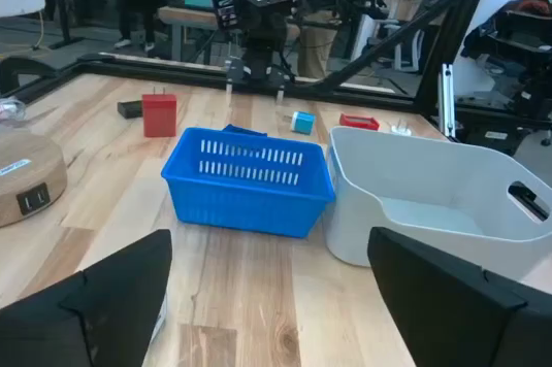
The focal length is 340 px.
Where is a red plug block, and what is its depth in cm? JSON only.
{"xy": [158, 103], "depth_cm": 46.0}
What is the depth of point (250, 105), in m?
0.65
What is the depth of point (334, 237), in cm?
30.2
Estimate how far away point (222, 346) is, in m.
0.23
